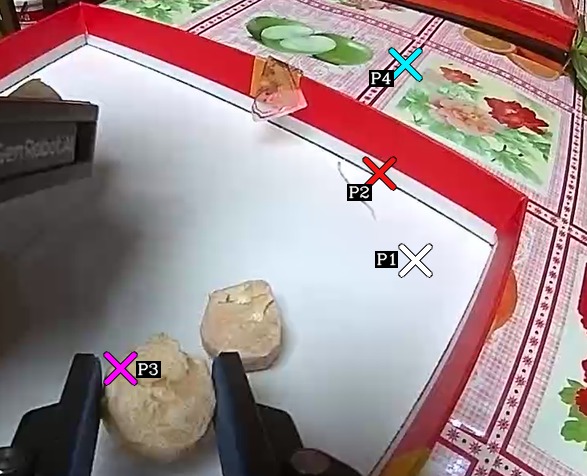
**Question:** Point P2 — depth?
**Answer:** 21.4 cm

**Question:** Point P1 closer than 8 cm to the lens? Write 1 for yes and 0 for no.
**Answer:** 0

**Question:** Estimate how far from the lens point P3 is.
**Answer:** 10.9 cm

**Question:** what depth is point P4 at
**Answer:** 29.5 cm

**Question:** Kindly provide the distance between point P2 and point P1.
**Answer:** 4.5 cm

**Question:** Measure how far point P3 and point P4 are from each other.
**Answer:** 25.8 cm

